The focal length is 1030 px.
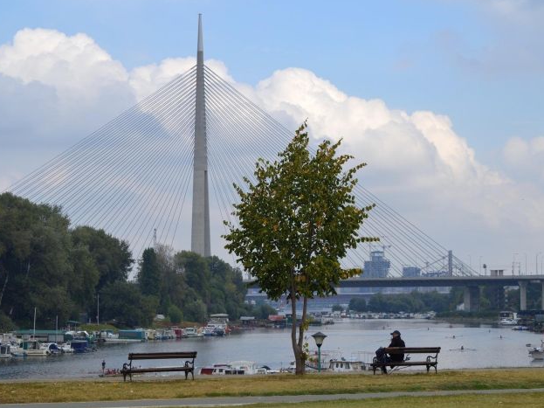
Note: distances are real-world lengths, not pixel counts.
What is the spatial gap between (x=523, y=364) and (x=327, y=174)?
48426 millimetres

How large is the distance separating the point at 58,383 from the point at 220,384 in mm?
4607

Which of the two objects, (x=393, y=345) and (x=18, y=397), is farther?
(x=393, y=345)

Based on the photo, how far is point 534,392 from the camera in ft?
80.3

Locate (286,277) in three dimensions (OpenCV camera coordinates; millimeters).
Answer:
(488, 2407, 33808)

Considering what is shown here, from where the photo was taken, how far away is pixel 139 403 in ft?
75.6

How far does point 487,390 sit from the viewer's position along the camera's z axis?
25.5 m

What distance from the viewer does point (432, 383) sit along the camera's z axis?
87.0 feet

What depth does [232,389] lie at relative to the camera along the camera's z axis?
2592cm

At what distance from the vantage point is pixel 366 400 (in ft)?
75.9

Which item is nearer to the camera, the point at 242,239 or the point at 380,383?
the point at 380,383

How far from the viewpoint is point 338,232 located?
33.6 m

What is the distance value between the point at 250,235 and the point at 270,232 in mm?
993

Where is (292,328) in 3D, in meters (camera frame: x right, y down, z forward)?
(0.71, 4.22, 35.02)

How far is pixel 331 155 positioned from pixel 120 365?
46556 millimetres

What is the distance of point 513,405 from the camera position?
70.4 ft

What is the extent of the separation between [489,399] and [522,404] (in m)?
1.04

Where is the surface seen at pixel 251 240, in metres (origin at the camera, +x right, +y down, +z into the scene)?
(-0.69, 1.21, 33.93)

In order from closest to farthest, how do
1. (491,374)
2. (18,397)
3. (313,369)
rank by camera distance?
1. (18,397)
2. (491,374)
3. (313,369)

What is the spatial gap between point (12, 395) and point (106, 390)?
2.32m

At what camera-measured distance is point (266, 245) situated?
3360cm

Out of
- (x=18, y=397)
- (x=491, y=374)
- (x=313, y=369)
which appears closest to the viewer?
(x=18, y=397)

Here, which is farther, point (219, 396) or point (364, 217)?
point (364, 217)
